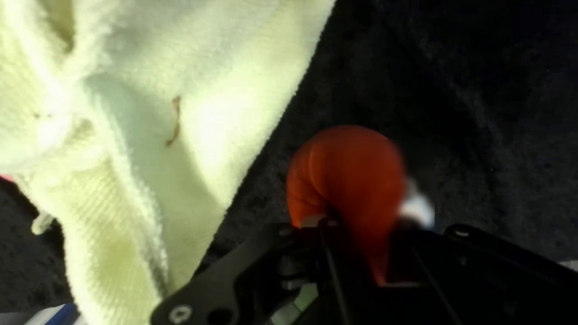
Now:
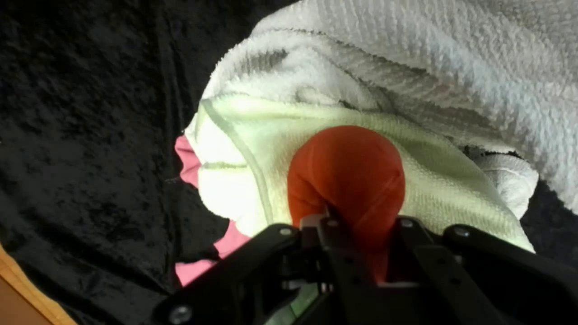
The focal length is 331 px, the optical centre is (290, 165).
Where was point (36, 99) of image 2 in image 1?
out of view
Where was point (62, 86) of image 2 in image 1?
out of view
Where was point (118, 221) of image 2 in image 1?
out of view
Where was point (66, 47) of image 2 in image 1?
out of view
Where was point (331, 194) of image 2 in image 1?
moved
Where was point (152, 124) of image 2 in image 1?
out of view
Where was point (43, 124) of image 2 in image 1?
out of view
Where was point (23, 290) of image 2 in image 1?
out of view
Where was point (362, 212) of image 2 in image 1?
moved
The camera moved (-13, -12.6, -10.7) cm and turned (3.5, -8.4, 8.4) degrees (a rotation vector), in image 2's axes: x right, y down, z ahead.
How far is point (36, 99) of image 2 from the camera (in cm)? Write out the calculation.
Match in image 1: out of view, so can't triangulate
Depth: about 31.3 cm
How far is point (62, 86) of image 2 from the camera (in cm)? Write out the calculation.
Match in image 1: out of view, so can't triangulate
Depth: about 30.3 cm
